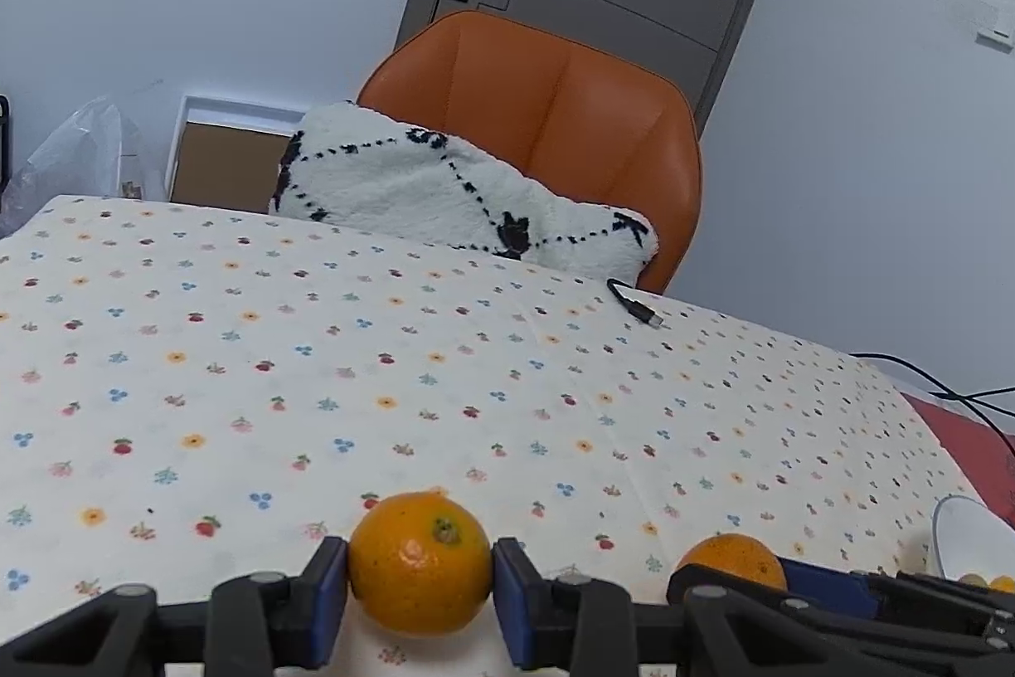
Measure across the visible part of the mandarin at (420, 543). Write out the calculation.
Real size ≈ 3.6 cm
Edge pixels: (420, 491), (420, 637)
Apparent size = 637 - 491 = 146 px
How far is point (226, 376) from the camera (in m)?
0.243
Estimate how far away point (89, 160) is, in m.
1.159
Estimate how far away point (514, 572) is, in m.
0.126
